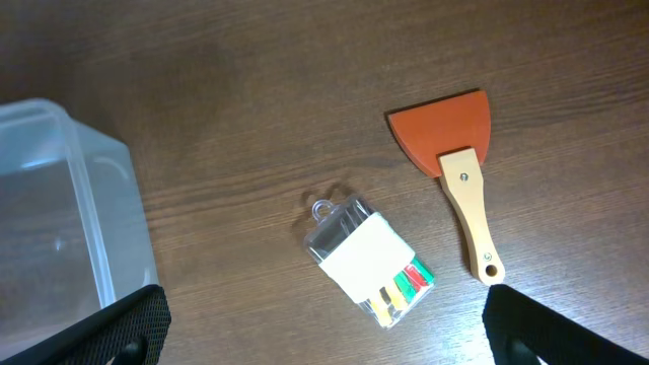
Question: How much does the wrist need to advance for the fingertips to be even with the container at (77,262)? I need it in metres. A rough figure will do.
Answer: 0.19 meters.

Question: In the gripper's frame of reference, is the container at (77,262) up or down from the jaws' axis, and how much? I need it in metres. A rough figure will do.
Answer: Down by 0.14 meters.

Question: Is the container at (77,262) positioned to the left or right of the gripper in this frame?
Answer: Left.

